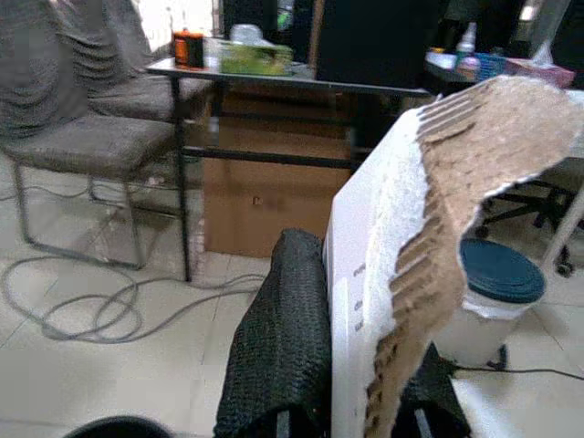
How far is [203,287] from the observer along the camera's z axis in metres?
1.23

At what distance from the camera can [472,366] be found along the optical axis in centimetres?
103.7

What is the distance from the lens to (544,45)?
1.00m

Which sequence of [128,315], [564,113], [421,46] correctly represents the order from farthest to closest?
[128,315]
[421,46]
[564,113]

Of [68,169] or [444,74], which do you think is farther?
[68,169]

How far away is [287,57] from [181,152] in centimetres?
39.2

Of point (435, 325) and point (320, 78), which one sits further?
point (320, 78)

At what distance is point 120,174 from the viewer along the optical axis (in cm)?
110.4

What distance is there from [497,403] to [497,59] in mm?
909

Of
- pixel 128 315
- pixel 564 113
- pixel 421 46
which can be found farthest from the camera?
pixel 128 315

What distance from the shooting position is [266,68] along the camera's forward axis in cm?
94.8

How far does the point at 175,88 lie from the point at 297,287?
1.01 metres

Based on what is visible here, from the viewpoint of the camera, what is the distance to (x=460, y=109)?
0.207ft

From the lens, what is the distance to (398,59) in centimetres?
92.1

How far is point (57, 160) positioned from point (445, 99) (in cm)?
128.2

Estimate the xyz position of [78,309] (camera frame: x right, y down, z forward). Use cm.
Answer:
(-64.1, 28.6, 110.9)

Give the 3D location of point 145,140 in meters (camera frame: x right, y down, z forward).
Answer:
(-0.487, -0.249, 1.228)

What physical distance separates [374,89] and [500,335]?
721 millimetres

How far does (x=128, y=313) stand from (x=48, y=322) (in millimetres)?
213

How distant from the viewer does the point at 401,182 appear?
65mm

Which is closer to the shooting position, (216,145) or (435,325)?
(435,325)

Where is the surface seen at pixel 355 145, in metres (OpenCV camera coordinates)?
(0.187, -0.203, 1.082)

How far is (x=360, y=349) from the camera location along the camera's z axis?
0.198ft
